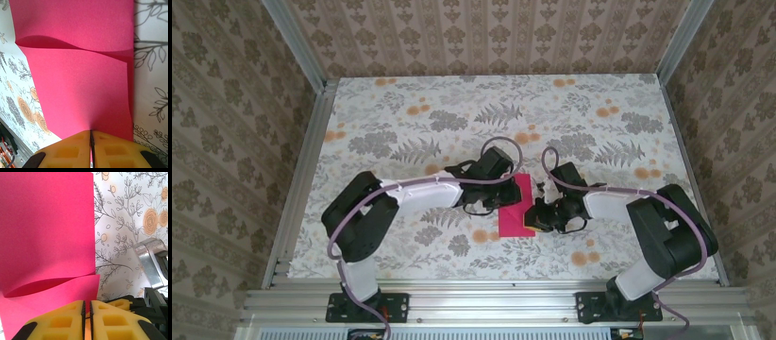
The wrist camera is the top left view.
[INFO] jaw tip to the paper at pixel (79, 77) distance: 4 cm
